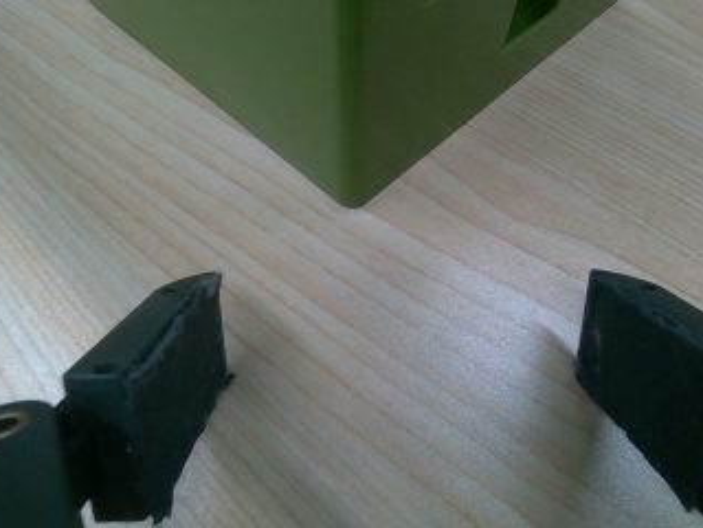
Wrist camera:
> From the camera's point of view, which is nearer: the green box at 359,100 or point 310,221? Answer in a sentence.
Comparing how far the green box at 359,100 and point 310,221 are from the camera, the nearer is the green box at 359,100.
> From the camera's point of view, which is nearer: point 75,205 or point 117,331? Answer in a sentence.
Comparing how far point 75,205 and point 117,331 are from the camera, the nearer is point 117,331.
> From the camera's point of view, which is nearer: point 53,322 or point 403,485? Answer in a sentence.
Comparing how far point 53,322 and point 403,485 are from the camera, the nearer is point 403,485.
